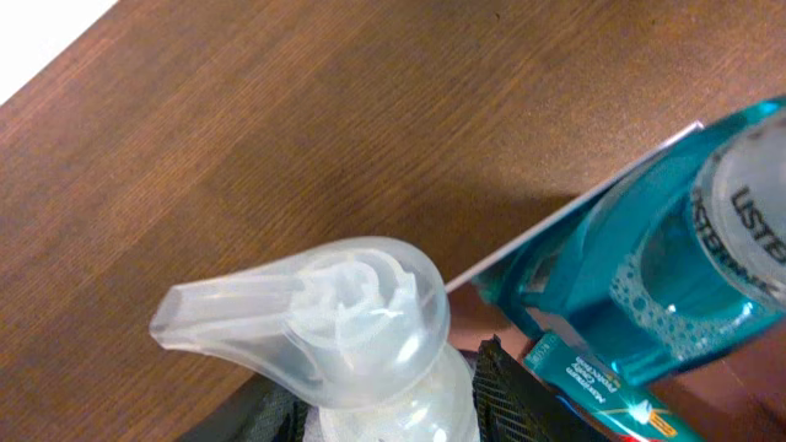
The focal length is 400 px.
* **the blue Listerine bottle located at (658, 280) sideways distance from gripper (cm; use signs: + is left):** -5.1
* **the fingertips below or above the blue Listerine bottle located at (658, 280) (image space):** below
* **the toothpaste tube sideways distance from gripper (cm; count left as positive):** -10.5
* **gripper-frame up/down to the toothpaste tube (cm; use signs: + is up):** -8.1
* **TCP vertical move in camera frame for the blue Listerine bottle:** up
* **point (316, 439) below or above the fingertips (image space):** below
